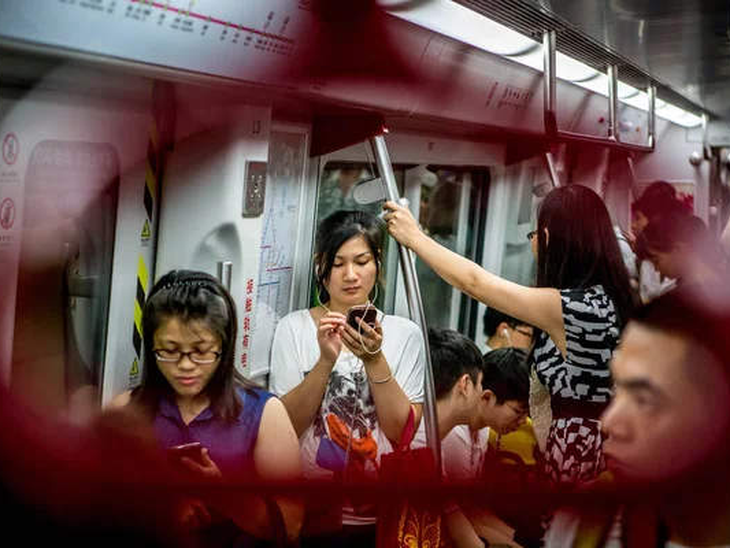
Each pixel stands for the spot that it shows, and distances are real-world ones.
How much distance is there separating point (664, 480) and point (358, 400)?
700 mm

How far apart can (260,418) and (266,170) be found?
0.55 metres

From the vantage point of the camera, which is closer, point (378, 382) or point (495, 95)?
point (378, 382)

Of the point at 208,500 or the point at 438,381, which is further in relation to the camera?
the point at 438,381

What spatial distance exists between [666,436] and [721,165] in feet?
2.87

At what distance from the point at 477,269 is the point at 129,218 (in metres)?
0.90

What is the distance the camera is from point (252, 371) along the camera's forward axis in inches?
82.6

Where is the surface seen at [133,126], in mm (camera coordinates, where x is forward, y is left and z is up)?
(1986, 482, 306)

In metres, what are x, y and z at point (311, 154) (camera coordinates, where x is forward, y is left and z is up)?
(2.20, 0.12, 0.28)

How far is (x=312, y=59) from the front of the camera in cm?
220

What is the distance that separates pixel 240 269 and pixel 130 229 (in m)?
0.25

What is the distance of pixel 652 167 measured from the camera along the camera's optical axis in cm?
275

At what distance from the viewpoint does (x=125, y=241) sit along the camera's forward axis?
2.03m

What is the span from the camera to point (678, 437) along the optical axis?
6.70 feet

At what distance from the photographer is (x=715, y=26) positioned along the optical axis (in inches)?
94.1

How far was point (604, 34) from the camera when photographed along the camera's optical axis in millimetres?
2635

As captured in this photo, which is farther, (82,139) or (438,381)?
(438,381)

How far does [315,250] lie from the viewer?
2196mm

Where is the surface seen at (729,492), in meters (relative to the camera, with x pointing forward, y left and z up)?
(2.06, -0.79, -0.47)

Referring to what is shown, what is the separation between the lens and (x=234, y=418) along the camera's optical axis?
6.78 feet

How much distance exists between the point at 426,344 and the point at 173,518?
2.45ft
